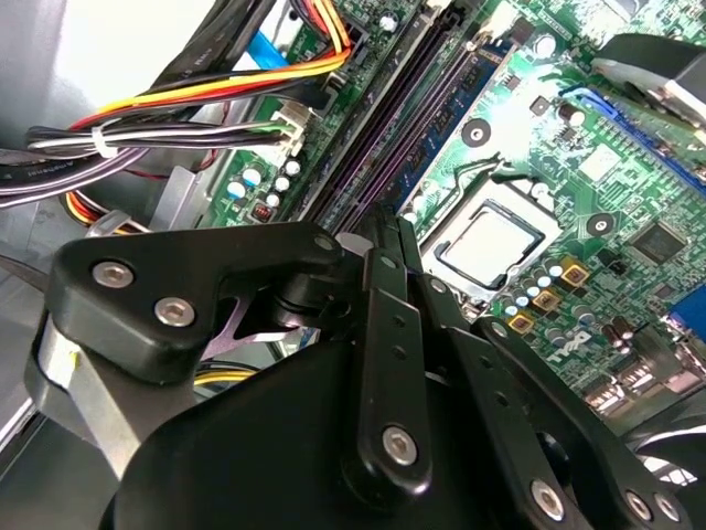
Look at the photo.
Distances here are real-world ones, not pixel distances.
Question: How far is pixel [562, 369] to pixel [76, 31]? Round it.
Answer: Approximately 12 inches

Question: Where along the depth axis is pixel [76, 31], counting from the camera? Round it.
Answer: Approximately 7 inches

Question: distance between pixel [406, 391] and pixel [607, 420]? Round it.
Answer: Approximately 9 inches

